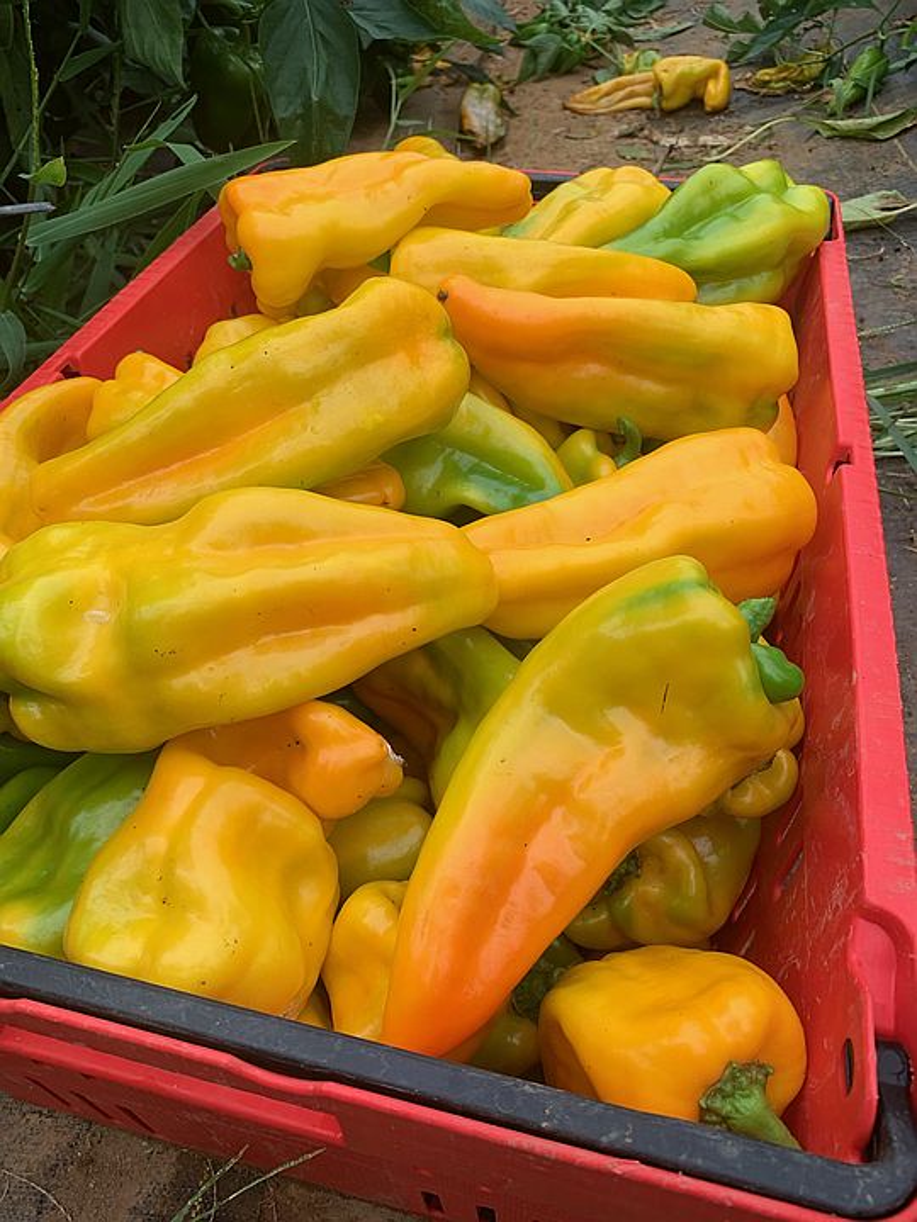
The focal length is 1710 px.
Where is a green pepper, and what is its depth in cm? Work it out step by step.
Location: (736, 231)
Edges: (608, 245), (827, 219)
Apparent size = √((827 - 608)² + (245 - 219)²) = 221 px
True size ≈ 11.1 cm
Distance = focal length × true size / apparent size = 1710 × 11.1 / 221 = 85.9 cm
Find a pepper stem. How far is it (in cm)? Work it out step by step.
Location: (744, 1104)
Edges: (719, 1080), (800, 1148)
Apparent size = √((800 - 719)² + (1148 - 1080)²) = 106 px
True size ≈ 3.7 cm
Distance = focal length × true size / apparent size = 1710 × 3.7 / 106 = 59.7 cm
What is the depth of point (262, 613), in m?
0.644
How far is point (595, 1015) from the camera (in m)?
0.621
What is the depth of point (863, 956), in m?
0.585
